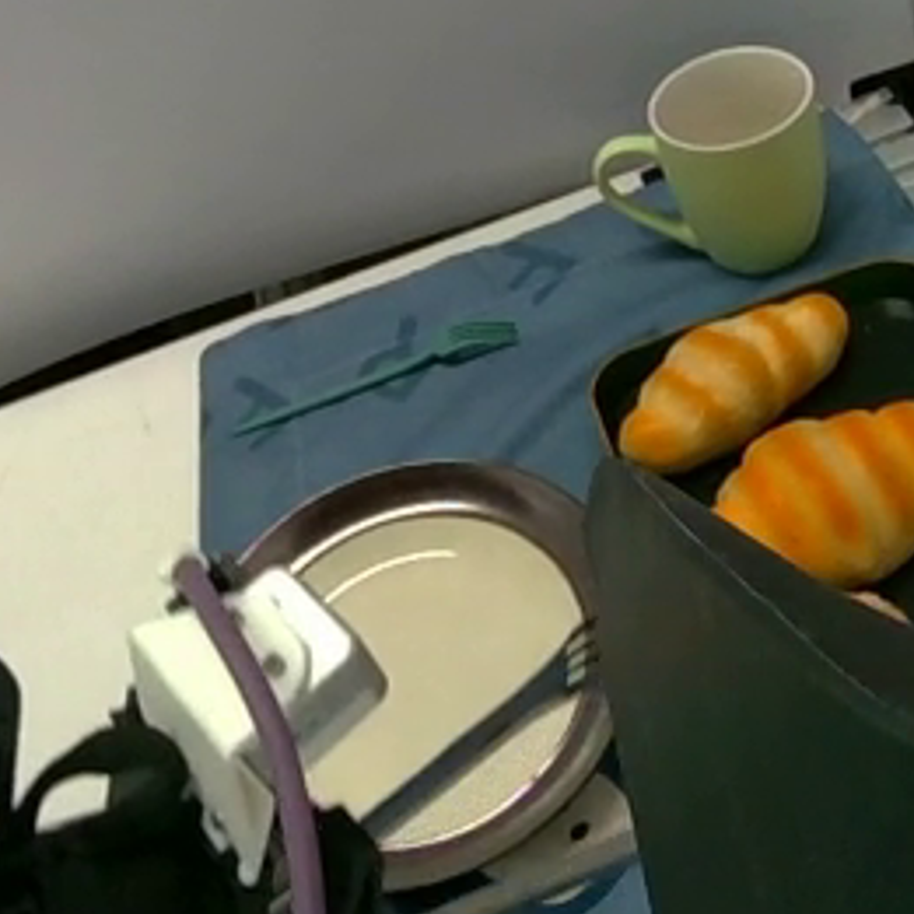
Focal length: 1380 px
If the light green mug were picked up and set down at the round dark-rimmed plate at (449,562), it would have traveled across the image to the left.
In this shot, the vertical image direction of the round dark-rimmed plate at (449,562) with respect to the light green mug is down.
